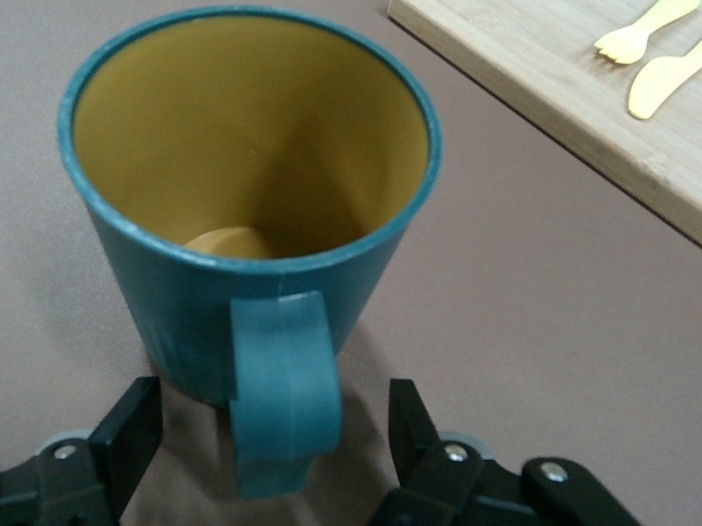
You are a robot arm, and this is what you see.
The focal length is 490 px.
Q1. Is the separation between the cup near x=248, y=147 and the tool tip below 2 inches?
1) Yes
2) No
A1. 2

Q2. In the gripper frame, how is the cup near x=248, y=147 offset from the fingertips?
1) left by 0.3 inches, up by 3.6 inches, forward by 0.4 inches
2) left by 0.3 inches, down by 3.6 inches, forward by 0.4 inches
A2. 1

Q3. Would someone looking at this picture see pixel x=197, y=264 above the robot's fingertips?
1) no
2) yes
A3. 2

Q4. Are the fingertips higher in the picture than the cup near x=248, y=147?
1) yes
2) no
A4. 2

